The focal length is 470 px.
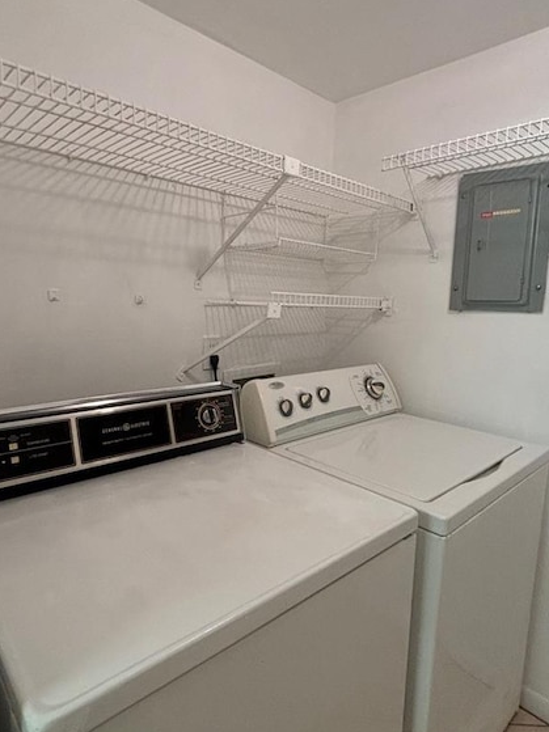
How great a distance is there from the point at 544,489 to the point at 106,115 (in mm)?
1709

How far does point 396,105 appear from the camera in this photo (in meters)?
1.96

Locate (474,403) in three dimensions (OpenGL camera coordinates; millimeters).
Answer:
(766, -145, -1829)

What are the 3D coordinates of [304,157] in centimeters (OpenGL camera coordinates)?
(13, 91, -206)

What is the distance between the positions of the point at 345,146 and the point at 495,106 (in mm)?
663

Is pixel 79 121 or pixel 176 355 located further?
pixel 176 355

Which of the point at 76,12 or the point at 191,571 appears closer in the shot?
the point at 191,571

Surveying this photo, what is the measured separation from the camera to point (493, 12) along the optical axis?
1.49 m

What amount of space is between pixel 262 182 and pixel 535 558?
1602 millimetres

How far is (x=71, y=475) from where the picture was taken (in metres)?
1.15

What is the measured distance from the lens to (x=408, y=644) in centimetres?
110

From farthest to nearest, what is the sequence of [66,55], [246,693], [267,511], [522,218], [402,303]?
[402,303]
[522,218]
[66,55]
[267,511]
[246,693]

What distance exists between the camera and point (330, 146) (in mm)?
2196

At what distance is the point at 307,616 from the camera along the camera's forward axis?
0.83 meters

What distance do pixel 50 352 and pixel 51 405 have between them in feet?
0.75

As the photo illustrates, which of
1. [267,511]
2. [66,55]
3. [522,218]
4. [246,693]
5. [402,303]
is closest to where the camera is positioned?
[246,693]

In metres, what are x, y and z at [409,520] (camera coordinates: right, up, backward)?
(0.29, -0.34, -1.04)

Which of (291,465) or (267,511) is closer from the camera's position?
(267,511)

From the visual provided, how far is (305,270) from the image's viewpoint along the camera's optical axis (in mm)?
2183

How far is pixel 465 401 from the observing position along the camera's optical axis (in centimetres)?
185

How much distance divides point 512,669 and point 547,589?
296mm

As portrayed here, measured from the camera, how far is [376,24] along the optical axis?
157 cm

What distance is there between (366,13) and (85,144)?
0.99m
